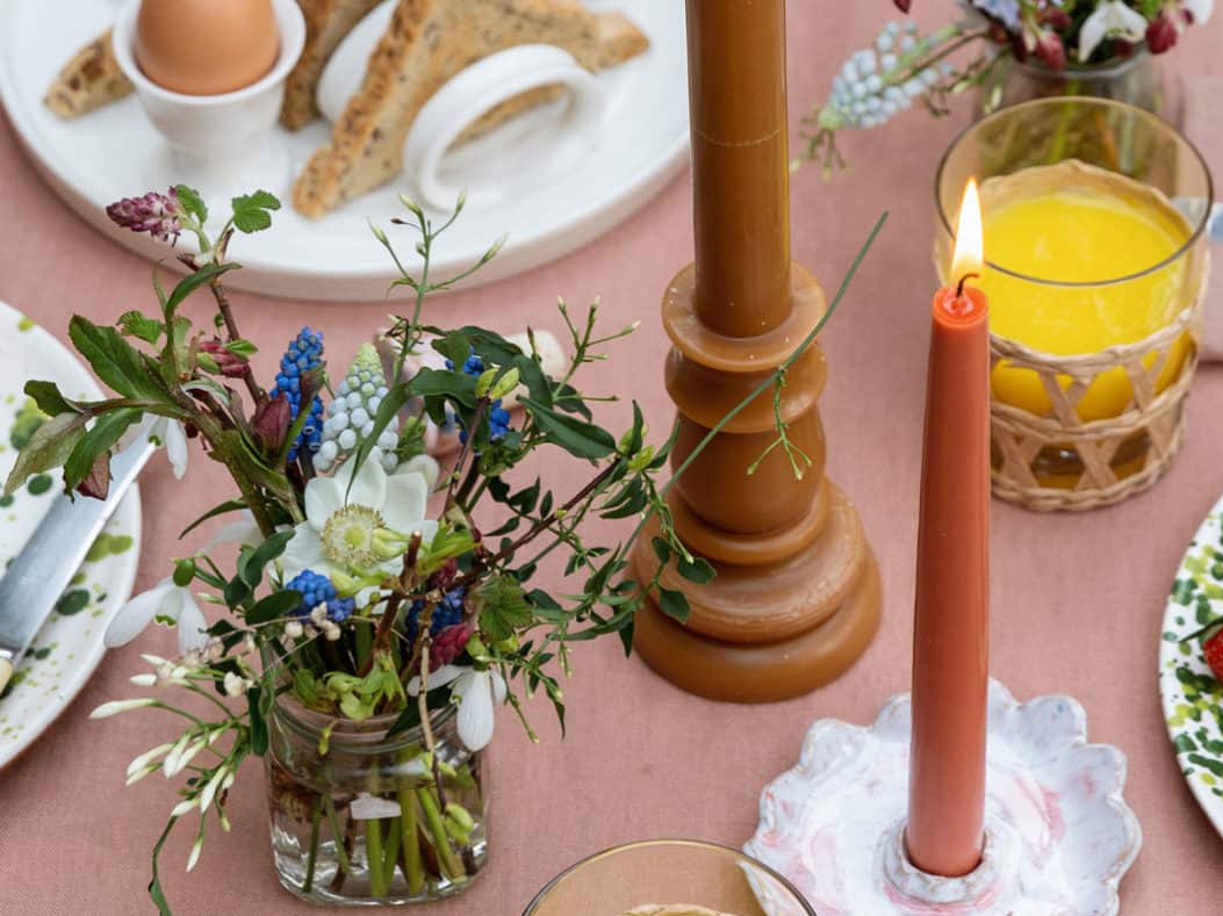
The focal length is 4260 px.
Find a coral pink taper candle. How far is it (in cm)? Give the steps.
Location: (955, 576)
Edges: (944, 872), (970, 182)
Size in the image = sqrt((970 - 944)^2 + (872 - 182)^2) = 690 px
Actual size: about 16.4 cm
Distance from the camera = focal length * actual size / size in the image = 4260 * 16.4 / 690 = 101.3 cm
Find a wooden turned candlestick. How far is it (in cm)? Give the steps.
Location: (755, 520)
Edges: (691, 269), (770, 701)
Size in the image = sqrt((770 - 691)^2 + (701 - 269)^2) = 439 px
Actual size: about 11.8 cm
Distance from the camera = focal length * actual size / size in the image = 4260 * 11.8 / 439 = 114.5 cm
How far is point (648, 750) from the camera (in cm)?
113.9
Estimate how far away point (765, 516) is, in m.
1.131
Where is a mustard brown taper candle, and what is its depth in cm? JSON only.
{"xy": [750, 325], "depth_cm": 108.4}
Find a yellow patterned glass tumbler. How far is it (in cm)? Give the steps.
Location: (1083, 294)
Edges: (1078, 96), (1092, 505)
Size in the image = sqrt((1092 - 1078)^2 + (505 - 96)^2) = 409 px
Actual size: about 11.4 cm
Distance from the camera = focal length * actual size / size in the image = 4260 * 11.4 / 409 = 118.7 cm
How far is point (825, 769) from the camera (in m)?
1.116
